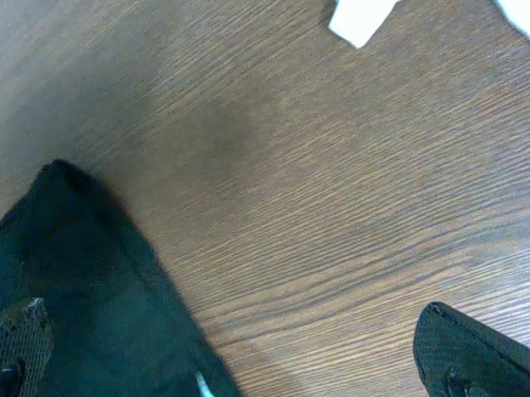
How far ahead along the tool axis is the black fabric at 63,253 from the TCP (inches)? No need to be exact. Use a full sentence. The remaining forward travel before the fingers are even with the black fabric at 63,253 is 8 in.
Measure the sideways offset of the black fabric at 63,253 from the jaws. Report lengths in inches. No need to be exact. Use a full sentence. Centering the tool tip on the black fabric at 63,253 calls for a sideways translation of 6 in left.
